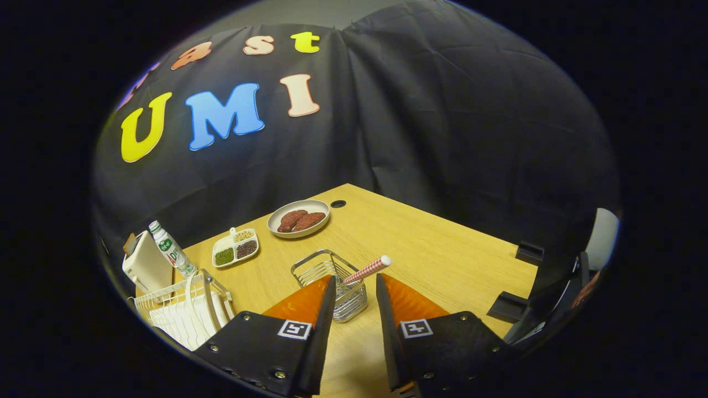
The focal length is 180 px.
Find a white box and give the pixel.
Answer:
[145, 266]

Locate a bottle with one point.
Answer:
(171, 249)

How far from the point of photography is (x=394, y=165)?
3.114ft

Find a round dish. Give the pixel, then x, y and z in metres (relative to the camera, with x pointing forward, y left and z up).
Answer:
(298,218), at (0.503, 0.174, -0.041)

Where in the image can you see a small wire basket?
(323, 268)

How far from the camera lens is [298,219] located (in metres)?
0.50

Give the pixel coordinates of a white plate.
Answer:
(199, 304)

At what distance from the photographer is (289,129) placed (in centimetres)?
72.0

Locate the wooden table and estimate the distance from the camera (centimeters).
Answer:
[442, 254], 29.6 centimeters

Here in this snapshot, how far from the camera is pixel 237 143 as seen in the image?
58.4 centimetres

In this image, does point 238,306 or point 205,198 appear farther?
point 205,198

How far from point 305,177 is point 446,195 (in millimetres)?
681

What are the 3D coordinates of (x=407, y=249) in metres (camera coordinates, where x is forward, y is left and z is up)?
(0.335, -0.095, -0.095)

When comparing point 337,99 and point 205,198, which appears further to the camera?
point 337,99

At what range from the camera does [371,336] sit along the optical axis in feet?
0.58

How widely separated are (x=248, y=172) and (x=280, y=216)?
1.059 ft

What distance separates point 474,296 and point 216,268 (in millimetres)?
555

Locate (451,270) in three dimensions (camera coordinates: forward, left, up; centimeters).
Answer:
(25.6, -15.2, -12.2)

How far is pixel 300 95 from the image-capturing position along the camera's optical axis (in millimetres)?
699

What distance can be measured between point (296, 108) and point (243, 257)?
2.524 feet

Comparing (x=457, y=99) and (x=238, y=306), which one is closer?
(x=238, y=306)

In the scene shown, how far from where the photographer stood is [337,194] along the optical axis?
2.235ft

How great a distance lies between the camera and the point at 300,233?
1.371 ft
